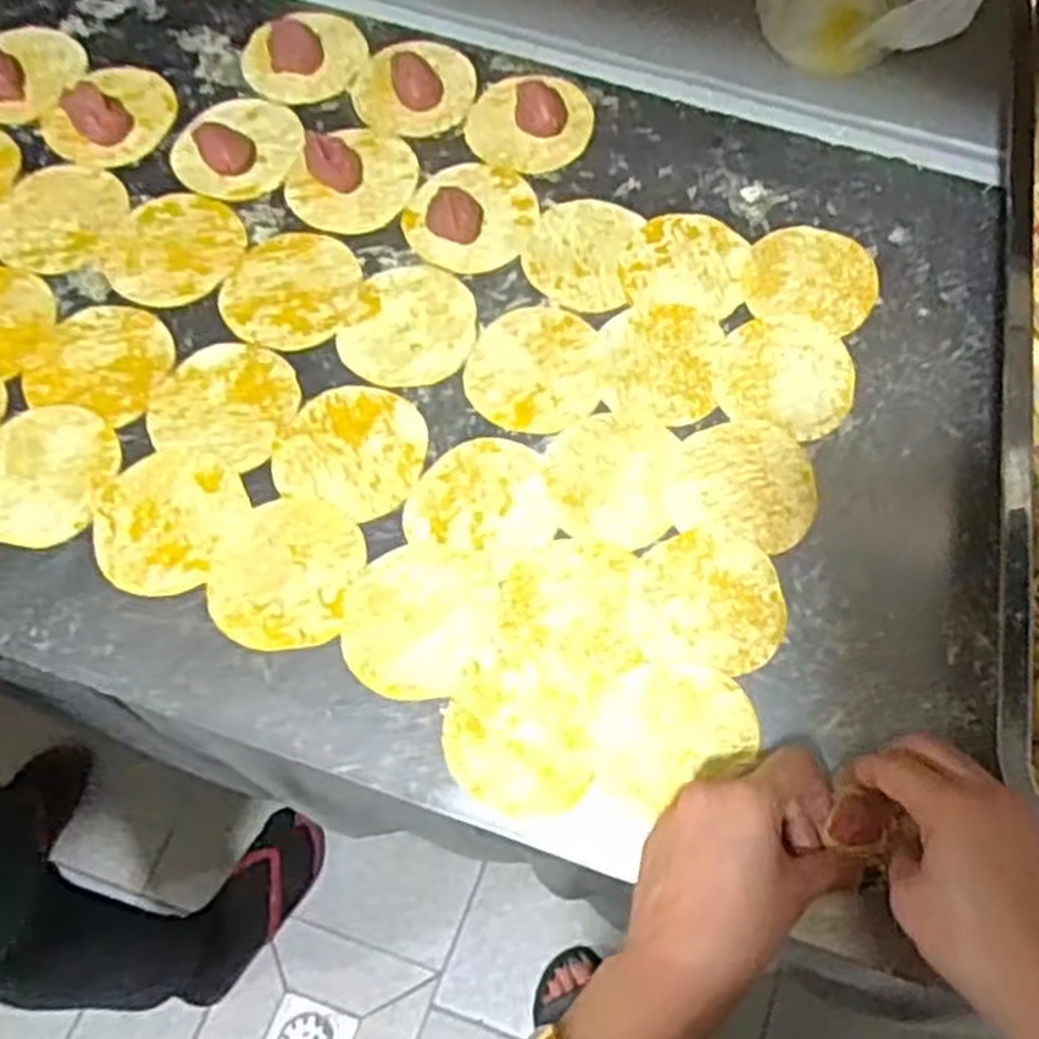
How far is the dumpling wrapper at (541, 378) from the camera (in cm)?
56.9
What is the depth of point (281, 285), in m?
0.58
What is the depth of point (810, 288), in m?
0.60
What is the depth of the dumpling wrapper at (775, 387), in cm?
57.4
